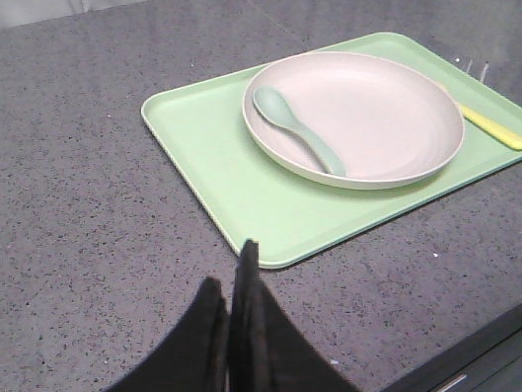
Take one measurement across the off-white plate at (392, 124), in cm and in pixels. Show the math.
Actual span ≈ 22.1 cm
Opposite edges: (243, 104), (463, 137)
Span in pixels = √((463 − 243)² + (137 − 104)²) = 222 px
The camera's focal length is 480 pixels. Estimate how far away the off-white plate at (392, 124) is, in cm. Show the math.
Depth = focal length × actual span / span in pixels = 480 × 22.1 / 222 = 47.8 cm
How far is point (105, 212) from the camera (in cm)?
43.2
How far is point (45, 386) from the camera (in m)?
0.32
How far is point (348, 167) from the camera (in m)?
0.47
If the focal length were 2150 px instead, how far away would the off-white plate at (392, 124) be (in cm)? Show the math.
Depth = focal length × actual span / span in pixels = 2150 × 22.1 / 222 = 214.0 cm
